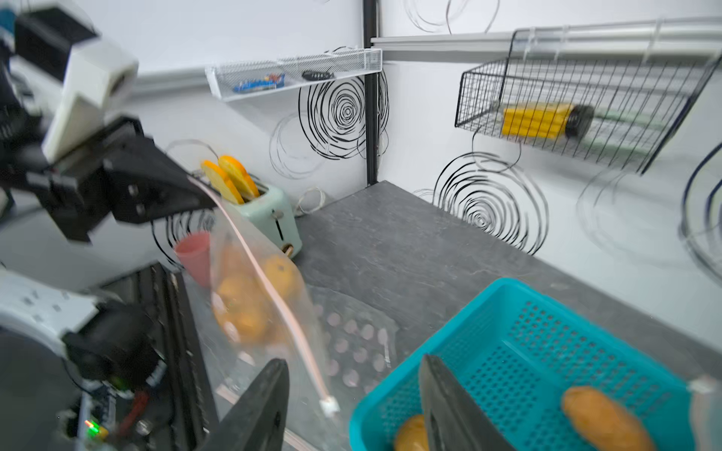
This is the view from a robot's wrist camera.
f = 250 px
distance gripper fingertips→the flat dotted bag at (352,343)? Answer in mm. Roughly 394 mm.
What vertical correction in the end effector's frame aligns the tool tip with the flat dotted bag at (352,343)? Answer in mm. 298 mm down.
